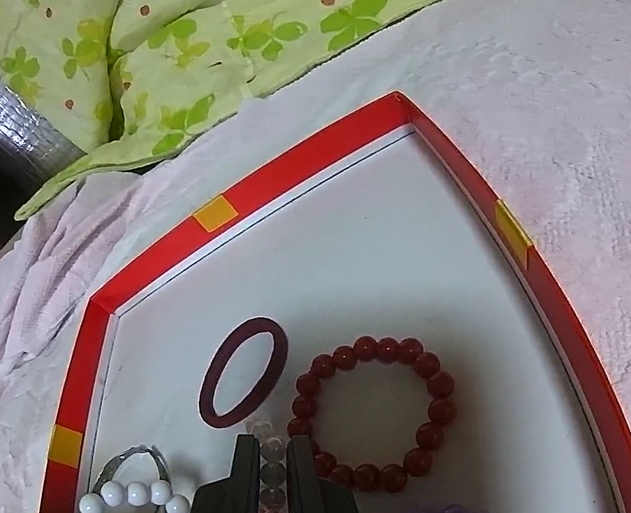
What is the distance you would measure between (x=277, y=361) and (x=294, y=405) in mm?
29

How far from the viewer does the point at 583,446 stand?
103 millimetres

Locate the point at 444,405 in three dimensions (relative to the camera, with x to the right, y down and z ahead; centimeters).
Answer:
(4.3, 4.7, 13.1)

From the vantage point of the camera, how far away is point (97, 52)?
609 millimetres

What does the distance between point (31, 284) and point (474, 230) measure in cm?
47.6

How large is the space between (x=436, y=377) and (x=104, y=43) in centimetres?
73.9

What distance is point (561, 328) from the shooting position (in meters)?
0.12

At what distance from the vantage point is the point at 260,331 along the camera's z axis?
0.20m

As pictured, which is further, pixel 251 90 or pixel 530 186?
pixel 251 90

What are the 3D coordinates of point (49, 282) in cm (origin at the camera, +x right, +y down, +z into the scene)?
(-30.7, 1.9, 43.0)

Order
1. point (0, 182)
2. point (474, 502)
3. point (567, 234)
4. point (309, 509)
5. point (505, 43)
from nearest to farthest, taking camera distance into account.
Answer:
1. point (309, 509)
2. point (474, 502)
3. point (567, 234)
4. point (505, 43)
5. point (0, 182)

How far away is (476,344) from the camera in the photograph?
0.476 feet

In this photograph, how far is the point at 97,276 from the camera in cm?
44.0

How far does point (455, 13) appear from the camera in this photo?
0.36 m

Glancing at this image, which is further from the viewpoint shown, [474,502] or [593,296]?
[593,296]

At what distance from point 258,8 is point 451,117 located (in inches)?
17.00

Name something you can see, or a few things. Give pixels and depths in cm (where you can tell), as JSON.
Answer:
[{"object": "maroon ring bangle", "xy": [243, 374]}, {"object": "red-rimmed white tray", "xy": [400, 112], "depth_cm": 23.7}, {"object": "dark red bead bracelet", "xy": [372, 405]}]

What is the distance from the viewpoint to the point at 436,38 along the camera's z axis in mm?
342
